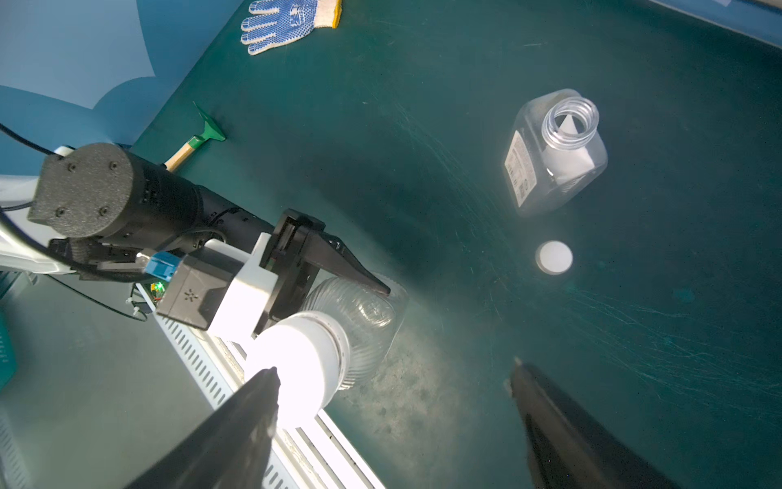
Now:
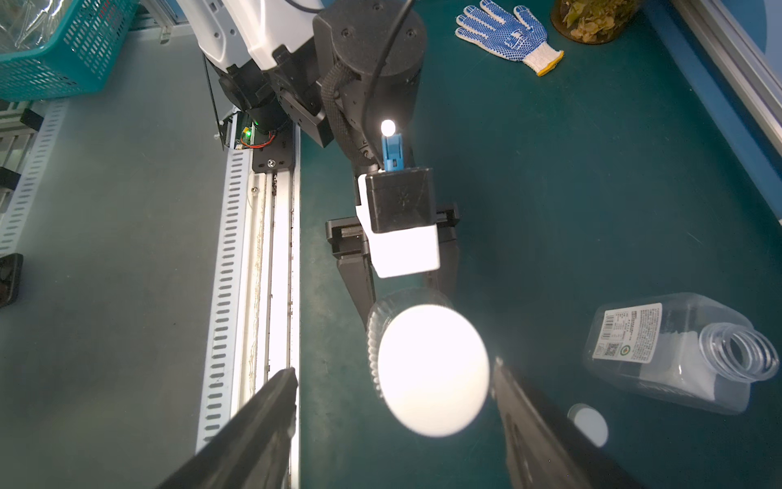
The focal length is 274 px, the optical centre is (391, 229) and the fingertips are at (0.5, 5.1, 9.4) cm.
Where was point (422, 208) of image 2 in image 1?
[214, 280]
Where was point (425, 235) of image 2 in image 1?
[238, 292]
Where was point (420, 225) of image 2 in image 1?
[226, 290]
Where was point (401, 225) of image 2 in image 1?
[215, 306]
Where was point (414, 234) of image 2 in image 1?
[230, 299]
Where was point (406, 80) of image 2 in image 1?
[142, 201]
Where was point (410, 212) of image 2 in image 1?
[210, 293]
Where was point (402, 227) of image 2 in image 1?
[217, 307]
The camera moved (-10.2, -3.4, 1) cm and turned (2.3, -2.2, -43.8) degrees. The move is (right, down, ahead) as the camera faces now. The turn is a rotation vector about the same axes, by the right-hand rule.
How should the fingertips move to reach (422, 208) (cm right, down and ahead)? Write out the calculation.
Match in image 1: (214, 280)
Lens distortion: small
Without the rotation = (214, 280) rotated by (-2.3, 2.2, 43.8) degrees = (238, 159)
Shift in x = 238 - 422 = -184 px
Pixels from centre = 238 - 391 = -153 px
Depth = (focal length · move right - pixels from centre · move ahead) / shift = (274 · (-10.2) - (-153) · 1) / (-184) = (-2794.8 - (-153)) / (-184) = -2641.8 / (-184) = 14.4 cm
Right of the camera = (x - centre x) · depth / focal length = (422 - 391) · 14.4 / 274 = 1.6 cm
Down from the camera = (y - centre y) · depth / focal length = (208 - 229) · 14.4 / 274 = -1.1 cm
Offset = (right, down, depth) - fingertips = (1.6, -1.1, 14.4) - (0.5, 5.1, 9.4) = (1.1, -6.2, 5.0) cm
Between the fingers? no
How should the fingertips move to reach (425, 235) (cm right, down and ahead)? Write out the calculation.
Match in image 1: (238, 292)
Lens distortion: small
Without the rotation = (238, 292) rotated by (-2.3, 2.2, 43.8) degrees = (246, 183)
Shift in x = 246 - 425 = -179 px
Pixels from centre = 246 - 391 = -145 px
Depth = (focal length · move right - pixels from centre · move ahead) / shift = (274 · (-10.2) - (-145) · 1) / (-179) = (-2794.8 - (-145)) / (-179) = -2649.8 / (-179) = 14.8 cm
Right of the camera = (x - centre x) · depth / focal length = (425 - 391) · 14.8 / 274 = 1.8 cm
Down from the camera = (y - centre y) · depth / focal length = (235 - 229) · 14.8 / 274 = 0.3 cm
Offset = (right, down, depth) - fingertips = (1.8, 0.3, 14.8) - (0.5, 5.1, 9.4) = (1.3, -4.8, 5.4) cm
Between the fingers? no
